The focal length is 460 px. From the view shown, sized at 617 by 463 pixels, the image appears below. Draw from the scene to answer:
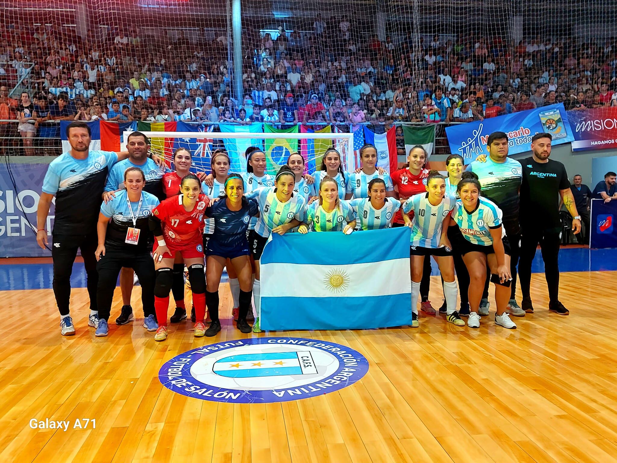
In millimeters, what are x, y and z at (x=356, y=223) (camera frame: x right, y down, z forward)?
(503, -80, 4754)

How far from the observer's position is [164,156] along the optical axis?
8969 millimetres

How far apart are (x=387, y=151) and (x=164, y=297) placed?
842 cm

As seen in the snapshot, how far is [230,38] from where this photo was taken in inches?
510

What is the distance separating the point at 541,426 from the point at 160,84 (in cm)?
1173

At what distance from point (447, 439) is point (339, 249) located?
7.47ft

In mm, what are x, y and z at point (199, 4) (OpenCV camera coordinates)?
(-3222, -6717, 13562)

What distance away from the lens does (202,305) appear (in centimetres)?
442

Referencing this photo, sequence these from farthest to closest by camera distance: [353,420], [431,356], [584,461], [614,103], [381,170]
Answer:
[614,103]
[381,170]
[431,356]
[353,420]
[584,461]

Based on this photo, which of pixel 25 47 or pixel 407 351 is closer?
pixel 407 351

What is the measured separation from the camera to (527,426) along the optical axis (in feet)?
8.20

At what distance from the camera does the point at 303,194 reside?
17.5 ft

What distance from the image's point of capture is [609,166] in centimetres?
1175

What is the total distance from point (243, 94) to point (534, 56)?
8.62 metres

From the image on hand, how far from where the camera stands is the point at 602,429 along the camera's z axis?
246 cm

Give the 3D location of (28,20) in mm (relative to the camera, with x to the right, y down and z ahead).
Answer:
(-7763, -5834, 12672)

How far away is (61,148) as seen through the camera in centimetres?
1062

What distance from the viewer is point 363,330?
14.8ft

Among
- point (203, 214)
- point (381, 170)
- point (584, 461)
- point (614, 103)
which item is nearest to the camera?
point (584, 461)

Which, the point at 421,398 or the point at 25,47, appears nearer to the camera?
the point at 421,398

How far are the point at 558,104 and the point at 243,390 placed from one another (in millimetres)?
11434

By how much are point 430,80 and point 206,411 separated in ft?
40.1

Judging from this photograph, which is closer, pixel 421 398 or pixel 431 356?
pixel 421 398
